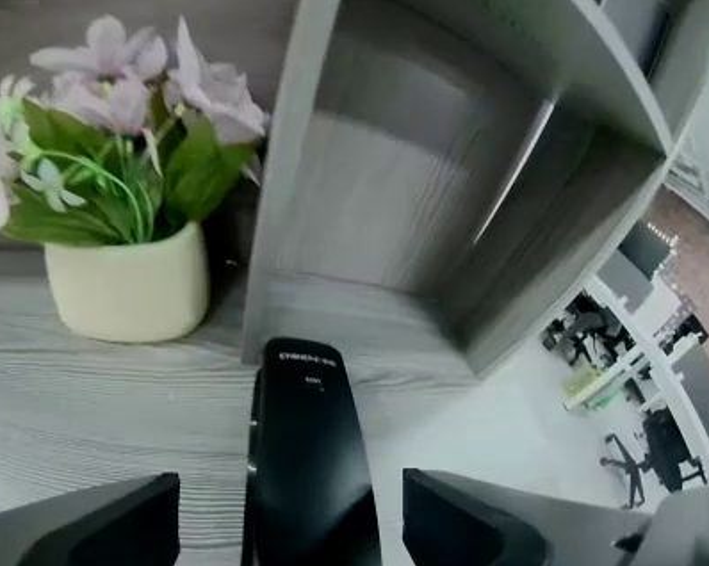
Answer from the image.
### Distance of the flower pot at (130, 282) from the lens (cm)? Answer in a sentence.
Measured from the camera, the flower pot at (130, 282) is 13.4 cm away.

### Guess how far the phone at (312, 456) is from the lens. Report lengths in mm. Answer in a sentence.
The distance between the lens and the phone at (312, 456) is 97 mm.

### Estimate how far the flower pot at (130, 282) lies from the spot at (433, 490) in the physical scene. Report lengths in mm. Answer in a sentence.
The actual distance between the spot at (433, 490) and the flower pot at (130, 282) is close to 189 mm.

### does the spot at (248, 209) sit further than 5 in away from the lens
Yes

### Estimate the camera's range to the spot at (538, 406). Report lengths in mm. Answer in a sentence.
In camera coordinates, the spot at (538, 406) has a depth of 305 mm.

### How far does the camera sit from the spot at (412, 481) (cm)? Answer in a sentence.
From the viewpoint of this photo, the spot at (412, 481) is 7.7 cm away.

